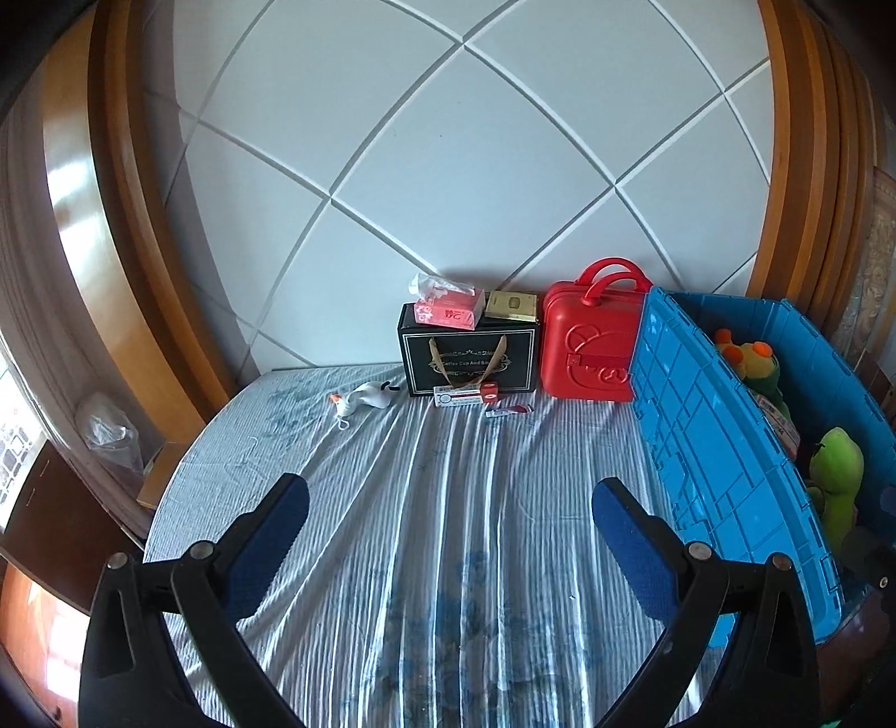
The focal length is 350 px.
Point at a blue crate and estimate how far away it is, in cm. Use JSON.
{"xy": [710, 430], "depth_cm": 34.5}
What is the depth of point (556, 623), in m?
0.396
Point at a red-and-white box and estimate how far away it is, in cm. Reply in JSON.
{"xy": [455, 309], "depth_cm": 62.2}
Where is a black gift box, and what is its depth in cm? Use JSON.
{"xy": [465, 352], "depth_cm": 70.0}
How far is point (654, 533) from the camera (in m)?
0.077
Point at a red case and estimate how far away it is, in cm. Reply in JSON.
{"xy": [592, 322], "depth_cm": 59.5}
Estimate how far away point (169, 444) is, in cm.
96.7
